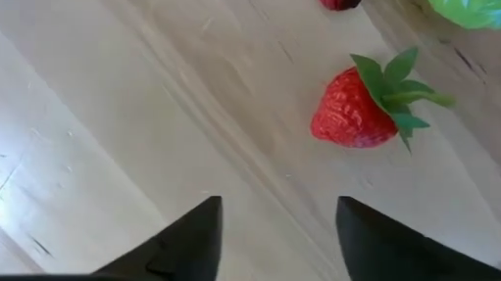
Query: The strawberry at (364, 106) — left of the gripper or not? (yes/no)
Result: No
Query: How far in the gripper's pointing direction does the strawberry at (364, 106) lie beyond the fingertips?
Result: 1.6 centimeters
